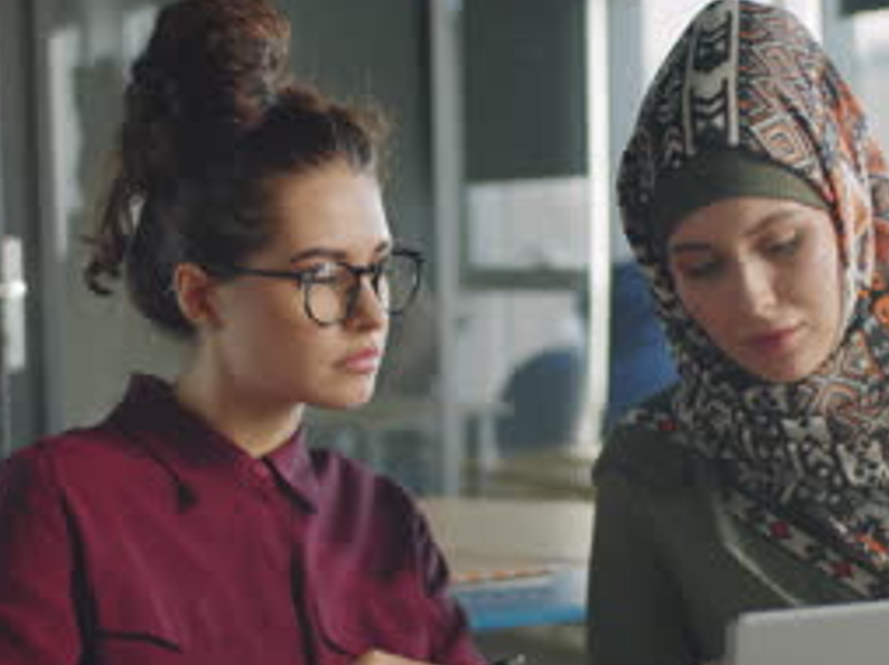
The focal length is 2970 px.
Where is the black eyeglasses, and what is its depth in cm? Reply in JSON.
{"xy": [348, 285], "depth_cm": 251.7}
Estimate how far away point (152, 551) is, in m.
2.463
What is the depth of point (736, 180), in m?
2.688
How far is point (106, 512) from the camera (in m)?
2.440
